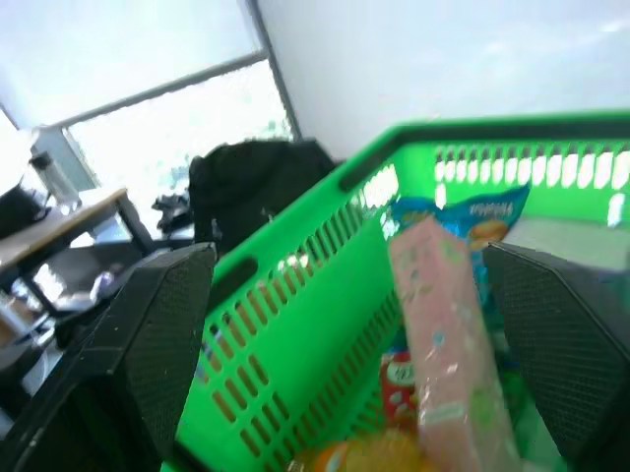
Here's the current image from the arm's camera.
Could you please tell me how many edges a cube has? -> A cube has twelve edges.
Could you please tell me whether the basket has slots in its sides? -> Yes, it does.
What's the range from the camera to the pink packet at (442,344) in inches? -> 8.8 in
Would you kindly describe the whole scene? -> A green plastic basket holding several colourful packets sits in front of the camera, with two dark gripper fingers reaching in from the sides. Behind it, a blurry room shows a dark item, a table with things on it and a bright window.
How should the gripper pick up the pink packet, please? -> Close the jaws gently around its middle and lift it slowly, so the wrapper isn't crushed or torn.
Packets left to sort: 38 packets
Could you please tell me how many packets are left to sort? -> 38 packets
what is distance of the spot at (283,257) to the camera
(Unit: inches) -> 12.0 in
